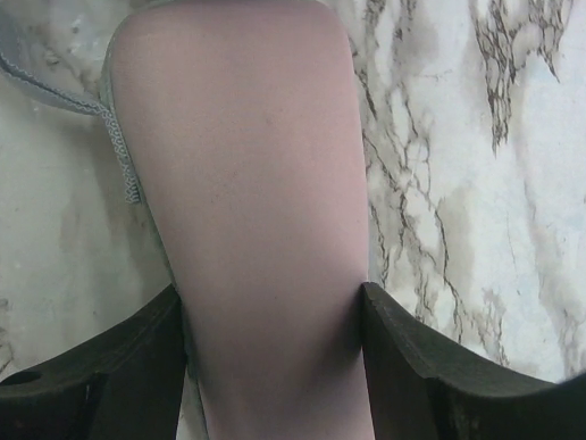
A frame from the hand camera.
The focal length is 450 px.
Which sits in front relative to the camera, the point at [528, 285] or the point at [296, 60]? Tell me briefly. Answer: The point at [296, 60], I think.
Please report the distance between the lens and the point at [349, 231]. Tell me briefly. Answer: It's roughly 0.132 meters from the lens.
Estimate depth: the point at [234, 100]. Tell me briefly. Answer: About 0.115 meters from the camera.
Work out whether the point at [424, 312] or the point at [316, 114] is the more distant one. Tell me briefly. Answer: I think the point at [424, 312].
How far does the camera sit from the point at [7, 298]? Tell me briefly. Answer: Looks like 0.142 meters.
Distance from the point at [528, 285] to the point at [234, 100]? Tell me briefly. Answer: It comes to 0.208 meters.
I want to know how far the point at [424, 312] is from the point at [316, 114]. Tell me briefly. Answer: Best guess: 0.131 meters.
